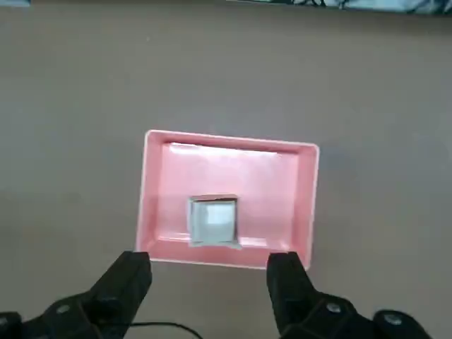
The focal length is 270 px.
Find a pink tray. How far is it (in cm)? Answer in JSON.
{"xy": [156, 205], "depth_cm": 58.9}
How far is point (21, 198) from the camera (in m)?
0.600
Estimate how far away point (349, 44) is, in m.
0.601
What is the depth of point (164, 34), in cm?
59.6
